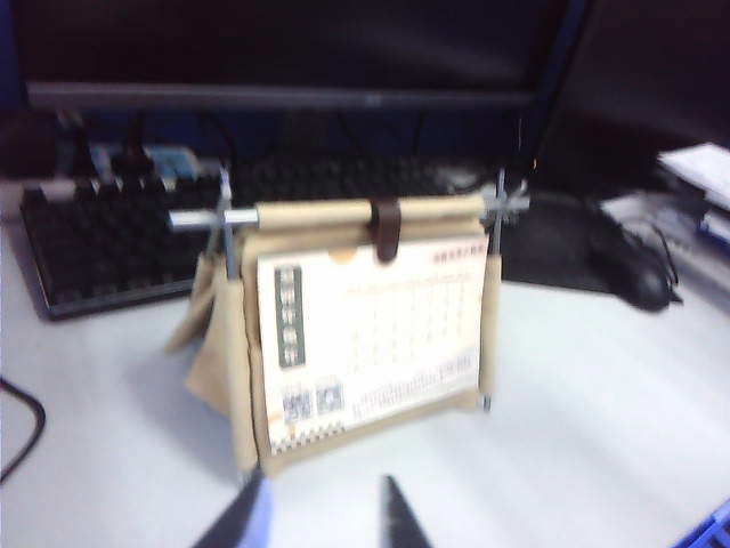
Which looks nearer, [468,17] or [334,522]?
[334,522]

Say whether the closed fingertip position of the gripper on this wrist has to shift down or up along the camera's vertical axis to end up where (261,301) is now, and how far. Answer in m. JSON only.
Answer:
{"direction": "up", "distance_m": 0.024}

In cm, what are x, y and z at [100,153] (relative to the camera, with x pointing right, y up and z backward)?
(-26.5, 11.8, -50.4)

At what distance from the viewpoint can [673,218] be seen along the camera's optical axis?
0.729 metres

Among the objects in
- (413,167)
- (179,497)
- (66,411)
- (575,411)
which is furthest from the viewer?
(413,167)

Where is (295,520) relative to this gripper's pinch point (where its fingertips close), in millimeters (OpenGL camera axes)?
(-35, -98, -195)

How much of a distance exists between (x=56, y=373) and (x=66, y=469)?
7.5 cm

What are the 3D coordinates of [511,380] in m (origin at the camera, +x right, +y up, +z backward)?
(0.115, -0.088, -0.434)

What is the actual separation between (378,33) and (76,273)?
0.343m

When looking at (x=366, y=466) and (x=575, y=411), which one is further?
(x=575, y=411)

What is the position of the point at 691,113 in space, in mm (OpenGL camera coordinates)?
(472, 241, -774)

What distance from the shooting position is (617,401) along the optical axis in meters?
0.445

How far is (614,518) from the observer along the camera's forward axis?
0.342 m

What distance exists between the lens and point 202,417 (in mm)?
331

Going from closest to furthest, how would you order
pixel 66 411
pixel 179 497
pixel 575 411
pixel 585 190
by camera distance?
pixel 179 497, pixel 66 411, pixel 575 411, pixel 585 190

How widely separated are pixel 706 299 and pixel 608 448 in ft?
1.188

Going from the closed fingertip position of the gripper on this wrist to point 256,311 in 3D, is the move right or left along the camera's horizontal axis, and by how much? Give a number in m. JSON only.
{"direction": "left", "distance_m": 0.055}

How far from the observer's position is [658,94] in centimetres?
74.1

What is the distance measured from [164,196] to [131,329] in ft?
0.461

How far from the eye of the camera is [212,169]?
0.580m

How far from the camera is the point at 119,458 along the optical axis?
295 mm

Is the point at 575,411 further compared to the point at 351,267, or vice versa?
the point at 575,411

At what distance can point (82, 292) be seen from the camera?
37.0 cm

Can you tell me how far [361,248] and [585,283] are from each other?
1.291 feet

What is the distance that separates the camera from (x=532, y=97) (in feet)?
2.394

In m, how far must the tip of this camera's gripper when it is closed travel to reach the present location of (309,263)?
0.197

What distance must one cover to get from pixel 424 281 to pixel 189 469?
17.9 cm
